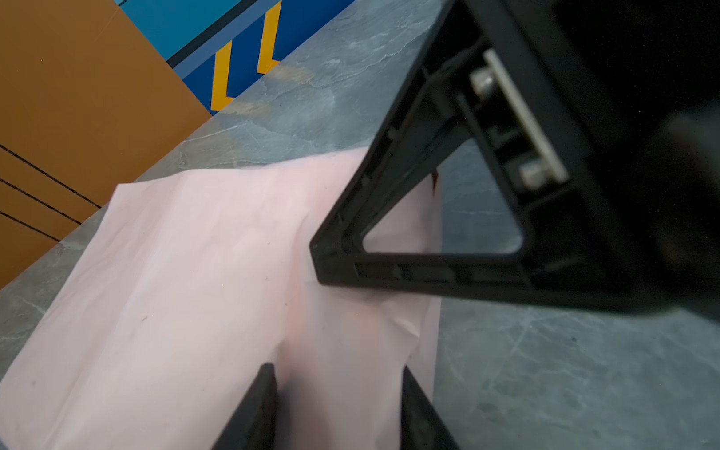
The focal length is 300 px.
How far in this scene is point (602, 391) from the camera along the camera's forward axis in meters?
0.13

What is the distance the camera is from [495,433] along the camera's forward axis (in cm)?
13.4

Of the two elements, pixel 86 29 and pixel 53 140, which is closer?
pixel 86 29

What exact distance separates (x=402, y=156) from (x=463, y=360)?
109 mm

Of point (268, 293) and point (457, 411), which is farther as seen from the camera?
point (457, 411)

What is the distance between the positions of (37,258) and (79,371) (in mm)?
423

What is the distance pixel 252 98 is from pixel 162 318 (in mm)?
325

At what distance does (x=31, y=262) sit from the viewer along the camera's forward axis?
387 millimetres

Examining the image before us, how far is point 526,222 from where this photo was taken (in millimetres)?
58

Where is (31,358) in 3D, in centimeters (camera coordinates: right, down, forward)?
(-16.9, 6.5, 14.3)

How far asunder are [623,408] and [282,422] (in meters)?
0.13

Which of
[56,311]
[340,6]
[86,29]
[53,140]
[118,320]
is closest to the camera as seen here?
[118,320]

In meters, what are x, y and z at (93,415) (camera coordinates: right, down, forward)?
(-0.103, 0.068, 0.110)

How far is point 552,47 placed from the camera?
0.05m

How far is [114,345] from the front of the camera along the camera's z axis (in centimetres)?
12.5

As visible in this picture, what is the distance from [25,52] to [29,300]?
0.26 meters

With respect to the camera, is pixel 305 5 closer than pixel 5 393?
No

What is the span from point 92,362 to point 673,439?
22.8cm

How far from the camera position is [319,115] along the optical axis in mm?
300

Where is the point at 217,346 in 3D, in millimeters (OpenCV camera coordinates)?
(-53, 42, 108)

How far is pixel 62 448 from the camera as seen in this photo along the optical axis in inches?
4.25

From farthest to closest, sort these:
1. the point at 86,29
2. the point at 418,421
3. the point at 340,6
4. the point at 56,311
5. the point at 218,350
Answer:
the point at 340,6 → the point at 86,29 → the point at 56,311 → the point at 218,350 → the point at 418,421

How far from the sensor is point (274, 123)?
12.76 inches
